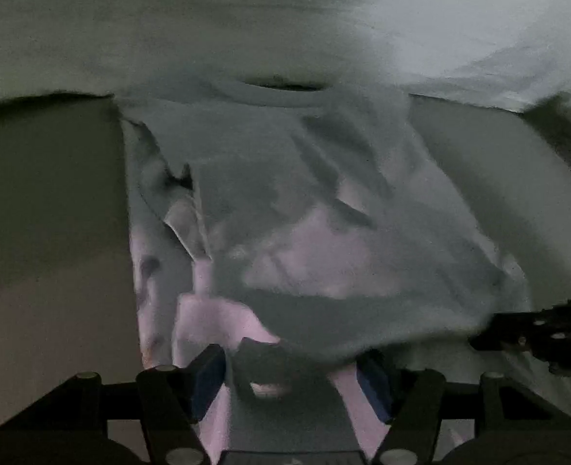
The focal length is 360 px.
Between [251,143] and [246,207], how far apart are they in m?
0.070

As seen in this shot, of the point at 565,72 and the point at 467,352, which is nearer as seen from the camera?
the point at 467,352

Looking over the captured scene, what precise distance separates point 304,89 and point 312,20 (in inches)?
3.40

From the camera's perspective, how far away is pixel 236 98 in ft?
1.132

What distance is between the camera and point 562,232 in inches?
13.48

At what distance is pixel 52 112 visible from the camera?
0.316 meters

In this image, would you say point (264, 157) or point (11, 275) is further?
point (264, 157)

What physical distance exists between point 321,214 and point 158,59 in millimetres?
241

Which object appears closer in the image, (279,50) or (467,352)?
(467,352)

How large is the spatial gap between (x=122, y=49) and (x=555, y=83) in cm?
68.1

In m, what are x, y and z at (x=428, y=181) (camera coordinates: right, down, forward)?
(0.128, -0.047, 0.307)

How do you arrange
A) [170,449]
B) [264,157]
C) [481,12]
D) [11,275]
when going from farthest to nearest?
[481,12] → [264,157] → [11,275] → [170,449]

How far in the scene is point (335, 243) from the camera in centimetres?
23.6

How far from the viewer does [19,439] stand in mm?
50

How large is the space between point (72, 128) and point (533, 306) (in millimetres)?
455

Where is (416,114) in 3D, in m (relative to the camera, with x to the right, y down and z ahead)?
(0.168, -0.155, 0.432)

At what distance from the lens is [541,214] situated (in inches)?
13.91

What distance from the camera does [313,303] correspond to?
0.670 feet

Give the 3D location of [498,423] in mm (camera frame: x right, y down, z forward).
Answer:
(46, 40, 60)

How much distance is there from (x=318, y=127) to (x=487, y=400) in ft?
0.945

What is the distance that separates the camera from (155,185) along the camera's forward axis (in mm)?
248

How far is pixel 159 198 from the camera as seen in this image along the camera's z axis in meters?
0.242

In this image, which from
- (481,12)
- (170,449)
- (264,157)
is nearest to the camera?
(170,449)
